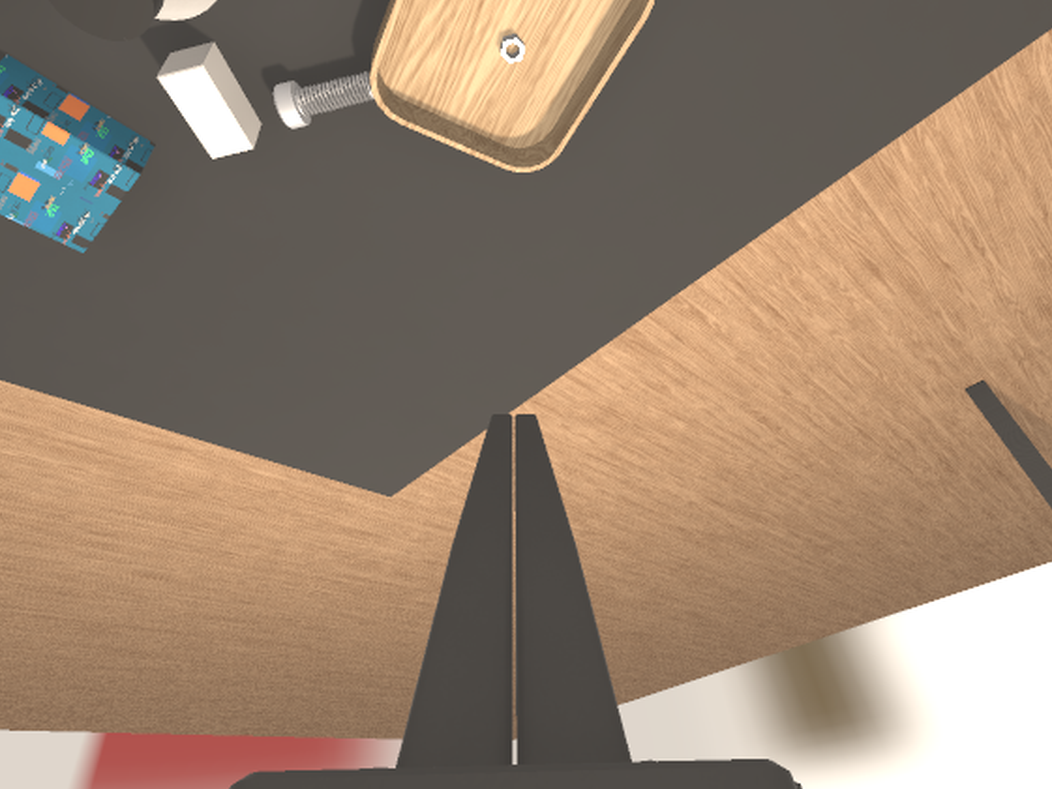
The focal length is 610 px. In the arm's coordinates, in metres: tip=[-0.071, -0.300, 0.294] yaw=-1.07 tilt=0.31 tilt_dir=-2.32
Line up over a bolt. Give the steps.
Bolt: pixel (319, 98)
Where the gripper would land: (462, 20)
Offset right in the image ~ -0.084 m
Offset up in the image ~ -0.034 m
Image right, in the arm's axes = (cos(yaw), sin(yaw)) = (cos(-1.07), sin(-1.07)) = (0.480, -0.877)
Image up, in the arm's axes = (-sin(yaw), cos(yaw)) = (0.877, 0.480)
Move = offset right * image right + offset up * image up = -0.084 * (0.480, -0.877) + (-0.034) * (0.877, 0.480) = (-0.070, 0.057) m
Target = tip + move = (-0.071, -0.300) + (-0.070, 0.057) = (-0.141, -0.243) m
Length of the move = sqrt((-0.070)**2 + 0.057**2) = 0.090 m
Already lined up (within 0.02 m)? 0.090 >= 0.02, so no
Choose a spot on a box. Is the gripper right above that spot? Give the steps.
Box: pixel (42, 156)
Where the gripper would land: (462, 20)
Offset right in the image ~ -0.239 m
Offset up in the image ~ -0.053 m
Image right, in the arm's axes = (cos(yaw), sin(yaw)) = (cos(-1.07), sin(-1.07)) = (0.480, -0.877)
Image up, in the arm's axes = (-sin(yaw), cos(yaw)) = (0.877, 0.480)
Move = offset right * image right + offset up * image up = -0.239 * (0.480, -0.877) + (-0.053) * (0.877, 0.480) = (-0.161, 0.184) m
Target = tip + move = (-0.071, -0.300) + (-0.161, 0.184) = (-0.232, -0.116) m
Length of the move = sqrt((-0.161)**2 + 0.184**2) = 0.244 m
Lined up (within 0.02 m)? 0.244 >= 0.02, so no
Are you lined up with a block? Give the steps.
Block: pixel (210, 100)
Where the gripper would land: (462, 20)
Offset right in the image ~ -0.140 m
Offset up in the image ~ -0.027 m
Image right, in the arm's axes = (cos(yaw), sin(yaw)) = (cos(-1.07), sin(-1.07)) = (0.480, -0.877)
Image up, in the arm's axes = (-sin(yaw), cos(yaw)) = (0.877, 0.480)
Move = offset right * image right + offset up * image up = -0.140 * (0.480, -0.877) + (-0.027) * (0.877, 0.480) = (-0.091, 0.110) m
Target = tip + move = (-0.071, -0.300) + (-0.091, 0.110) = (-0.162, -0.190) m
Length of the move = sqrt((-0.091)**2 + 0.110**2) = 0.143 m
Lined up (within 0.02 m)? 0.143 >= 0.02, so no
